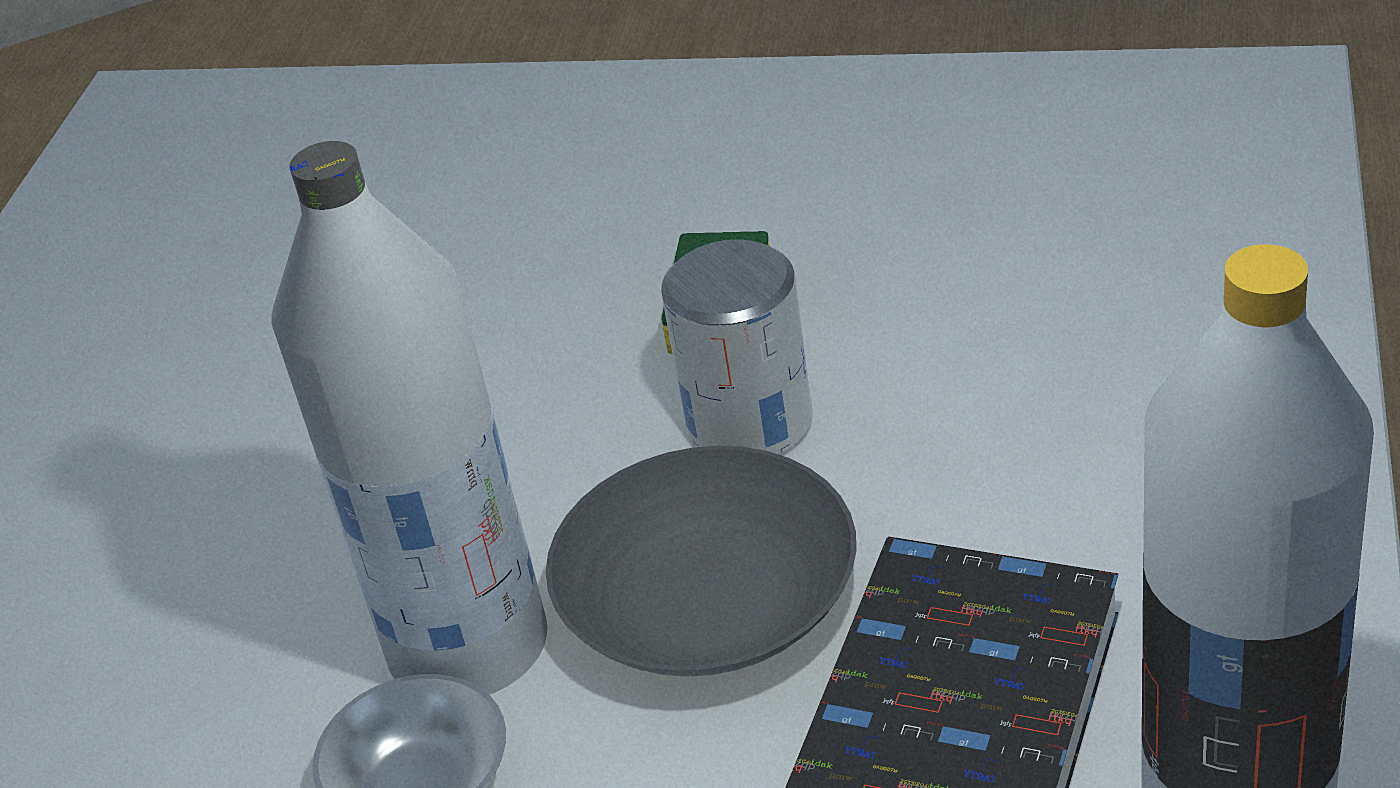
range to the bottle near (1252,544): 815 millimeters
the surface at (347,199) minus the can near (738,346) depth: -216 millimeters
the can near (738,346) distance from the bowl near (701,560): 118 millimeters
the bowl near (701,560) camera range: 1139 millimeters
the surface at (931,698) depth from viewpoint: 1012 millimeters
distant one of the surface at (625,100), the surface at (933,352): the surface at (625,100)
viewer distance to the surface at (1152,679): 911 millimeters
